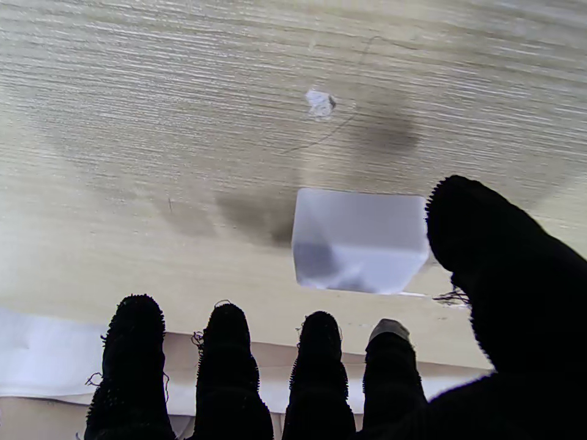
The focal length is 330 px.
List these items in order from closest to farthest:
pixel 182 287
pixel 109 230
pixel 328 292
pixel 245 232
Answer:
pixel 245 232 < pixel 109 230 < pixel 328 292 < pixel 182 287

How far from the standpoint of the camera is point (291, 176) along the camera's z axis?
150 millimetres

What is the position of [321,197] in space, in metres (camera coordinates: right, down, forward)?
(0.013, -0.011, 0.154)

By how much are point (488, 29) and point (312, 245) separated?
9.4cm

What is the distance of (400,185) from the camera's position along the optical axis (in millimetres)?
145

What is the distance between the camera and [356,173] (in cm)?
14.3

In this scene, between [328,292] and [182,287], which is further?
[182,287]

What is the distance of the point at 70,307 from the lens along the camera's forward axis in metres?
0.494

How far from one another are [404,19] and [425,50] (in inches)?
0.45

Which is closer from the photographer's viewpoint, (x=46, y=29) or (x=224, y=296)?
(x=46, y=29)

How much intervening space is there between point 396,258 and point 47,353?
0.737 meters

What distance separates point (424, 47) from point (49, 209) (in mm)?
225

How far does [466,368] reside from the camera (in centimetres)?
56.8

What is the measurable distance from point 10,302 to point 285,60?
1.978 ft

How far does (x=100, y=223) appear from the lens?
0.720 feet

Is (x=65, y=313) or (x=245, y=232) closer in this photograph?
(x=245, y=232)

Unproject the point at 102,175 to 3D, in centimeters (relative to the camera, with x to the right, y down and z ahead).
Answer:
(-9.4, -2.2, 16.8)

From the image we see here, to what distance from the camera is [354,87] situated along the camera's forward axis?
0.346 ft

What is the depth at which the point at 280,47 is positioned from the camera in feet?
0.317

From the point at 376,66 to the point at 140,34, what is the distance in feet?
0.230

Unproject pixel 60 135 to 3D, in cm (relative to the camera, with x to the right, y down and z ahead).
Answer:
(-9.9, -3.6, 14.5)

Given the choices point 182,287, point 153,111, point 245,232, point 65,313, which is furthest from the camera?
point 65,313

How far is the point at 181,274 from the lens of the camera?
0.295 m
